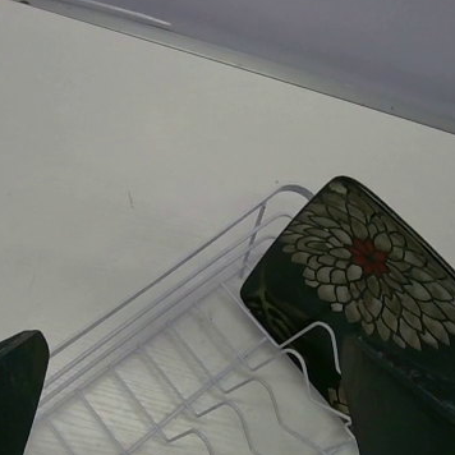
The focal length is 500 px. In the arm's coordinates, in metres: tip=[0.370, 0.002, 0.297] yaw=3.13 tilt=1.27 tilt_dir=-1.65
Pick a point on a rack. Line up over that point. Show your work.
Rack: at (182, 430)
Going straight down, the gripper lands at: (134, 430)
Offset right in the picture: about 0.039 m
Offset up in the picture: about 0.001 m
Picture right, in the arm's axes = (cos(yaw), sin(yaw)) = (cos(3.13), sin(3.13)) = (-1.000, 0.012)
Picture up, in the arm's axes = (-sin(yaw), cos(yaw)) = (-0.012, -1.000)
Move = offset right * picture right + offset up * picture up = 0.039 * (-1.000, 0.012) + 0.001 * (-0.012, -1.000) = (-0.039, -0.001) m
New position = tip + move = (0.370, 0.002) + (-0.039, -0.001) = (0.331, 0.001) m
Length of the move = sqrt((-0.039)^2 + (-0.001)^2) = 0.039 m
Already lined up (within 0.02 m)? 0.039 >= 0.02, so no
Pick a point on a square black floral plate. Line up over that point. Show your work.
Square black floral plate: at (349, 267)
Going straight down, the gripper lands at: (134, 430)
Offset right in the picture: about 0.122 m
Offset up in the picture: about 0.089 m
Picture right, in the arm's axes = (cos(yaw), sin(yaw)) = (cos(3.13), sin(3.13)) = (-1.000, 0.012)
Picture up, in the arm's axes = (-sin(yaw), cos(yaw)) = (-0.012, -1.000)
Move = offset right * picture right + offset up * picture up = 0.122 * (-1.000, 0.012) + 0.089 * (-0.012, -1.000) = (-0.123, -0.088) m
New position = tip + move = (0.370, 0.002) + (-0.123, -0.088) = (0.247, -0.086) m
Length of the move = sqrt((-0.123)^2 + (-0.088)^2) = 0.151 m
Already lined up (within 0.02 m)? 0.151 >= 0.02, so no
